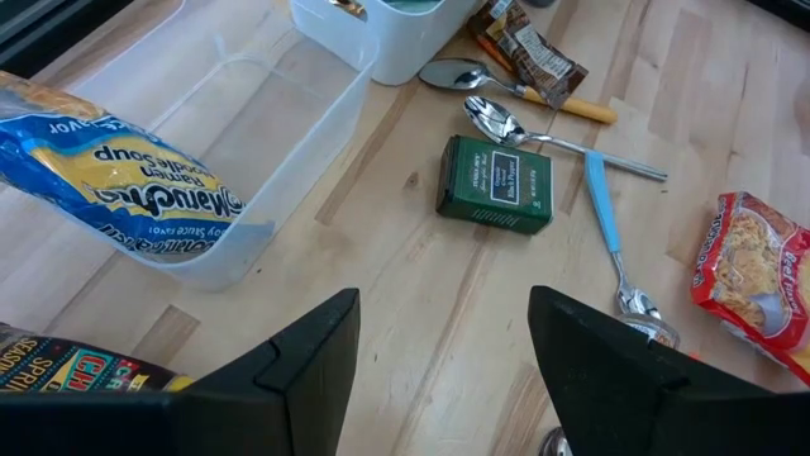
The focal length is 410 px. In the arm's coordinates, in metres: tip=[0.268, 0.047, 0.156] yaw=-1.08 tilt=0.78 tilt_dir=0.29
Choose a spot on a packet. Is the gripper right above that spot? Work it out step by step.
Packet: pixel (501, 27)
Going straight down, the gripper lands at: (374, 366)
Offset right in the picture ~ 0.105 m
Offset up in the picture ~ 0.301 m
Picture right, in the arm's axes = (cos(yaw), sin(yaw)) = (cos(-1.08), sin(-1.08)) = (0.471, -0.882)
Picture up, in the arm's axes = (-sin(yaw), cos(yaw)) = (0.882, 0.471)
Move = offset right * picture right + offset up * picture up = 0.105 * (0.471, -0.882) + 0.301 * (0.882, 0.471) = (0.315, 0.049) m
Target = tip + move = (0.268, 0.047) + (0.315, 0.049) = (0.583, 0.096) m
Length of the move = sqrt(0.315**2 + 0.049**2) = 0.319 m
Lined up (within 0.02 m)? 0.319 >= 0.02, so no
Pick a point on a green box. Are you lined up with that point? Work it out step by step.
Green box: pixel (496, 185)
Going straight down, the gripper lands at: (374, 366)
Offset right in the picture ~ 0.082 m
Offset up in the picture ~ 0.125 m
Picture right, in the arm's axes = (cos(yaw), sin(yaw)) = (cos(-1.08), sin(-1.08)) = (0.471, -0.882)
Picture up, in the arm's axes = (-sin(yaw), cos(yaw)) = (0.882, 0.471)
Move = offset right * picture right + offset up * picture up = 0.082 * (0.471, -0.882) + 0.125 * (0.882, 0.471) = (0.149, -0.013) m
Target = tip + move = (0.268, 0.047) + (0.149, -0.013) = (0.417, 0.034) m
Length of the move = sqrt(0.149**2 + (-0.013)**2) = 0.150 m
Lined up (within 0.02 m)? 0.150 >= 0.02, so no
